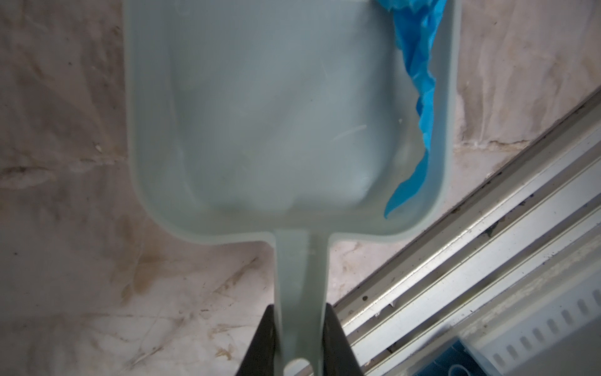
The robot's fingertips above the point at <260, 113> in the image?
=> no
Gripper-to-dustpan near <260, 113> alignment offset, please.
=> 16 mm left / 76 mm up
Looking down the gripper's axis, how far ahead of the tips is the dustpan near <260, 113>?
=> about 46 mm
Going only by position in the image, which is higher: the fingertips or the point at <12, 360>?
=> the fingertips
